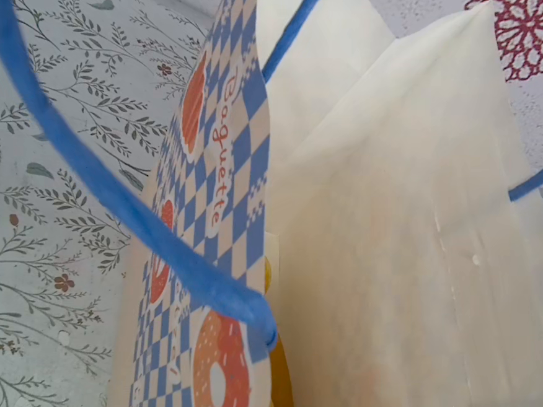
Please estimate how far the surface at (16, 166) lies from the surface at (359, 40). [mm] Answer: 299
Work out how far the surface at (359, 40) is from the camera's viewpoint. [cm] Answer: 22.6
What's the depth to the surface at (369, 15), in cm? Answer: 22.1
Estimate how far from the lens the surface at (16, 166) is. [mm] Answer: 356
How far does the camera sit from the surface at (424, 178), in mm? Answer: 218
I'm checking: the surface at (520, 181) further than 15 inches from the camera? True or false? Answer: false
